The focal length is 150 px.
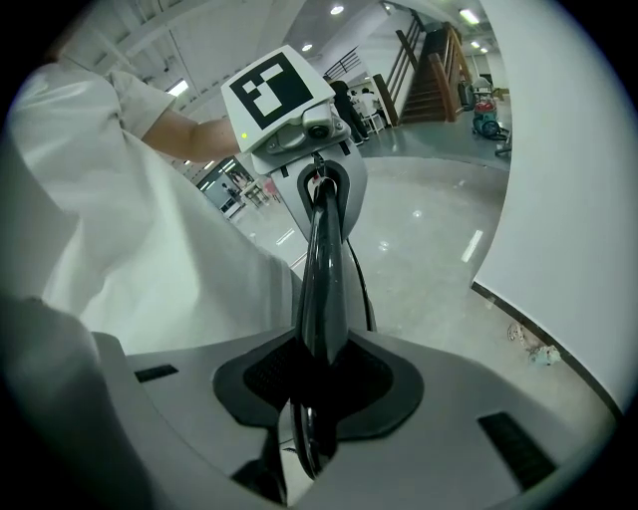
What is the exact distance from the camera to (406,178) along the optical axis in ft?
5.795

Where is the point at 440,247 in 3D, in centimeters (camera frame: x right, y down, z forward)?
(91.7, -4.3, 100.1)

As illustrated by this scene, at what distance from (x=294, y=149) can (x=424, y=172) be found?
6.766 ft

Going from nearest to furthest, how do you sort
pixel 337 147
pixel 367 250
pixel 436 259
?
pixel 337 147
pixel 436 259
pixel 367 250

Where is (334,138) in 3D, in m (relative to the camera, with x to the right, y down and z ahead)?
(0.011, -0.106, 0.120)

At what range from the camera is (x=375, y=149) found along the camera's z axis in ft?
7.298

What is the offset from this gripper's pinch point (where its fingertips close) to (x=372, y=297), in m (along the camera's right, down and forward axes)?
(0.377, 0.277, 0.961)

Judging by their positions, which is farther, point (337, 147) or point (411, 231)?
point (411, 231)

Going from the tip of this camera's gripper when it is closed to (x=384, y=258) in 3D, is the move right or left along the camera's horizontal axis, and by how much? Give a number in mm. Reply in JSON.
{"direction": "right", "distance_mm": 530}

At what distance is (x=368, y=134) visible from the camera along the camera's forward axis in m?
3.243

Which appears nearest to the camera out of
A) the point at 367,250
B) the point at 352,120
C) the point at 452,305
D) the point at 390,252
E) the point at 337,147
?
the point at 337,147

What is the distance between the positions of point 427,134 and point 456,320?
2.695 m

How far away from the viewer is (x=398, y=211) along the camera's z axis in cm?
147.5

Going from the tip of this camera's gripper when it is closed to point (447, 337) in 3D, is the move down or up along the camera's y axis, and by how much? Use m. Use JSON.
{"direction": "down", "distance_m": 0.432}

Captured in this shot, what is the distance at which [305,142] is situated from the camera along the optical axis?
12.2 cm

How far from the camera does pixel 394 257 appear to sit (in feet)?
3.858

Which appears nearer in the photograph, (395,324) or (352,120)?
(395,324)

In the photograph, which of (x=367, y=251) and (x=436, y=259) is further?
(x=367, y=251)

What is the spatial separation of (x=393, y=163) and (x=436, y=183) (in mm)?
679

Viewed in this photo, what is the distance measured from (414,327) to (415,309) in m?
0.118

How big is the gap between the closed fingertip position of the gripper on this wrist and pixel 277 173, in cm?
14.3

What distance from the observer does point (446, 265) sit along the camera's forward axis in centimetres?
89.9

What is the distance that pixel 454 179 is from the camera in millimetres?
1217

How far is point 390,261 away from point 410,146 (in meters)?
1.819

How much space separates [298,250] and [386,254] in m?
1.109

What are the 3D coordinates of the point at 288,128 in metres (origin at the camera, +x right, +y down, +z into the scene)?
(-0.031, -0.113, 0.112)

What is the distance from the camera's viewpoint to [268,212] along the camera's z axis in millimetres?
3801
